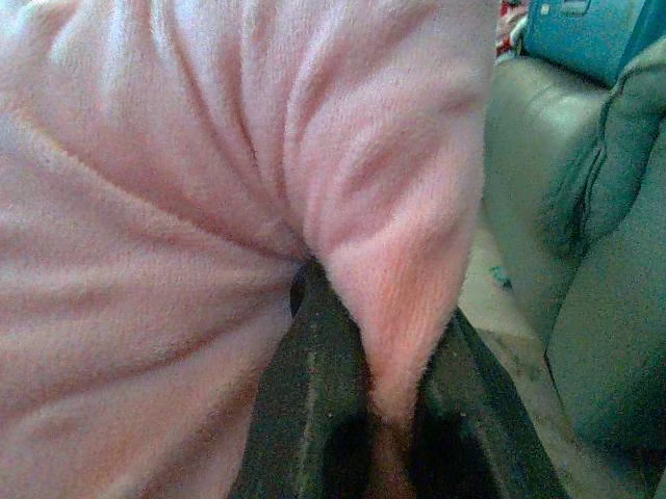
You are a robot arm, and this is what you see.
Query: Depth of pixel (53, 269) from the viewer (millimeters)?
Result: 89 millimeters
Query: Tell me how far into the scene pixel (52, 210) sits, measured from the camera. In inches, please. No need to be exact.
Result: 4 inches
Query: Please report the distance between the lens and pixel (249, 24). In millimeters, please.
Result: 78 millimeters
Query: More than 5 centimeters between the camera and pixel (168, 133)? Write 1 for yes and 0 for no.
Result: 1
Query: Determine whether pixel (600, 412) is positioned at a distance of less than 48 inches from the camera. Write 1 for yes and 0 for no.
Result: 1
